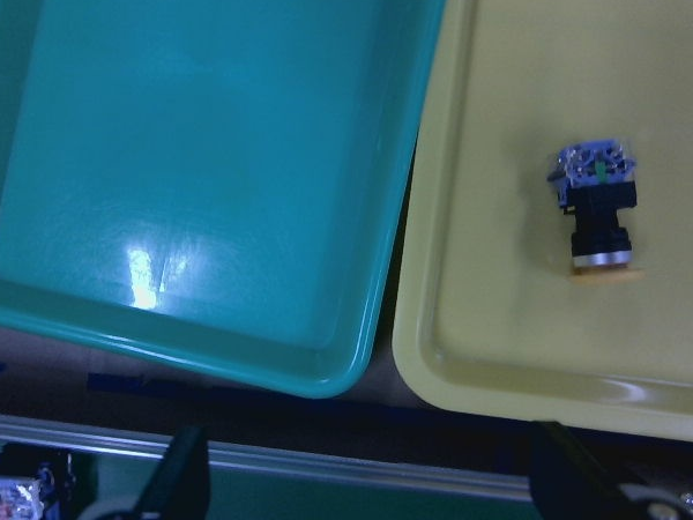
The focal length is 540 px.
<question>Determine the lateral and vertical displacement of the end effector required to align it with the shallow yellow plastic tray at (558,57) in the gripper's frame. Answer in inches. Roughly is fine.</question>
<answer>right by 5, then up by 6</answer>
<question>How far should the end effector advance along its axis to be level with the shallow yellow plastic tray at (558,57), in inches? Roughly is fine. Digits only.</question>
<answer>6</answer>
